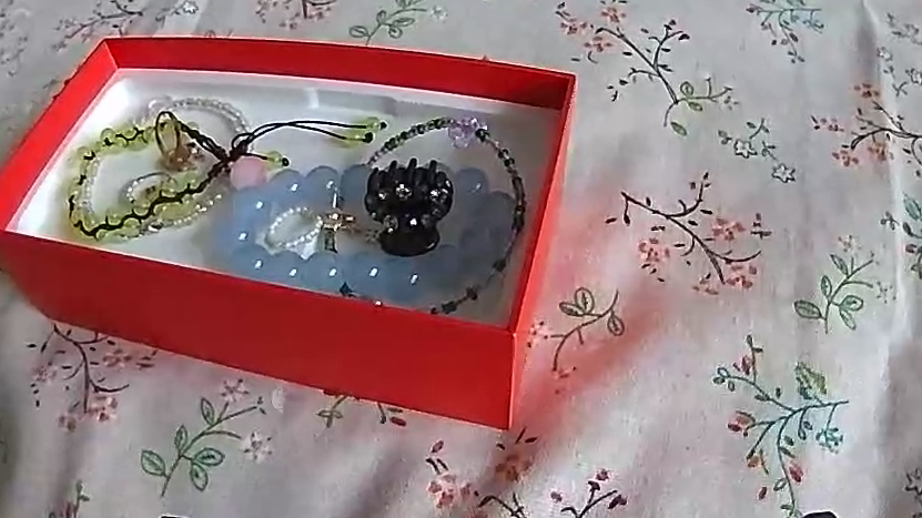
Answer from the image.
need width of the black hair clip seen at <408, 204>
0.9 inches.
